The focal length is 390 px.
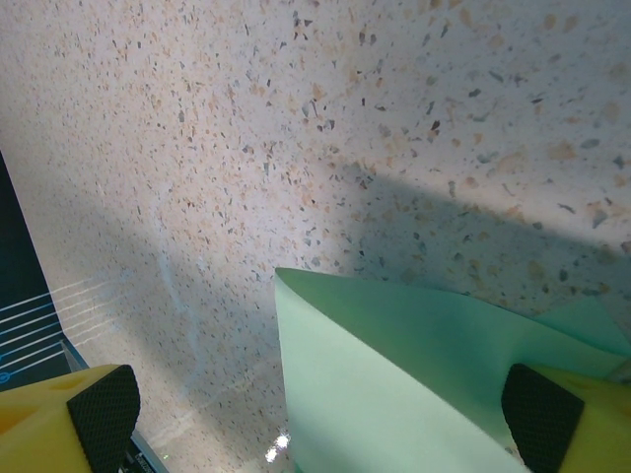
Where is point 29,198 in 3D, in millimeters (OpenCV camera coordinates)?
(-337, -49, 446)

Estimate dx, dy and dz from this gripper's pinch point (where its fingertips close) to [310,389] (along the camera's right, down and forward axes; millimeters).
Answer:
(-4, 12, 27)

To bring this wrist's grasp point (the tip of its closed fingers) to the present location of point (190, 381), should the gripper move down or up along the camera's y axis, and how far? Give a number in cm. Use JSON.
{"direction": "down", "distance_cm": 5.9}

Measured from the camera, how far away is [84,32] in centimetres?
19.9

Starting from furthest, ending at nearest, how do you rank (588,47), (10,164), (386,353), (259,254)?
(10,164), (259,254), (386,353), (588,47)

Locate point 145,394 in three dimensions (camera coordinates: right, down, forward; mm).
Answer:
(-159, 143, 355)

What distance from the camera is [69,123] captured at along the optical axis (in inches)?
10.28

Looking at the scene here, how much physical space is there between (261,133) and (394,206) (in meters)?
0.054

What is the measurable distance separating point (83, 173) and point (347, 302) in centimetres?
25.5

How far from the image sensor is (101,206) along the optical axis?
0.270 meters

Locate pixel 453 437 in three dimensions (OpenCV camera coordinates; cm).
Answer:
(3.3, 4.8, 9.4)

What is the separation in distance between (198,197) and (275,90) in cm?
7.1

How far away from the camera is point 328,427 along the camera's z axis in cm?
12.7

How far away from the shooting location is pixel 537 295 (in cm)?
8.2

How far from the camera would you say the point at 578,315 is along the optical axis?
78 millimetres

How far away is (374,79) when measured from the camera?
93 mm

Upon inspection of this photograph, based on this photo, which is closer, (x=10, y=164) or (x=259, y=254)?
(x=259, y=254)

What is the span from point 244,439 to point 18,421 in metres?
0.175

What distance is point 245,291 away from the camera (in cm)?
16.7

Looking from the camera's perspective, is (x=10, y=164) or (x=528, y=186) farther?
(x=10, y=164)

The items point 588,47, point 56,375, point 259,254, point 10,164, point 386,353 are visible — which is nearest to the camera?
point 588,47

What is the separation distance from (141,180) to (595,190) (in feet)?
0.662

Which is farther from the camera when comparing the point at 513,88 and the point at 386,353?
the point at 386,353

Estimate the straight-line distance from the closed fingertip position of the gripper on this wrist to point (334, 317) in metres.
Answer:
0.017

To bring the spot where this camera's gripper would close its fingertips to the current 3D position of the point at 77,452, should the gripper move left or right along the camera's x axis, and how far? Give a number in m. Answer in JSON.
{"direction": "left", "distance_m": 0.046}

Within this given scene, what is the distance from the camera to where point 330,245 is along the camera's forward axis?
12.2cm

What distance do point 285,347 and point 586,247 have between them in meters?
0.079
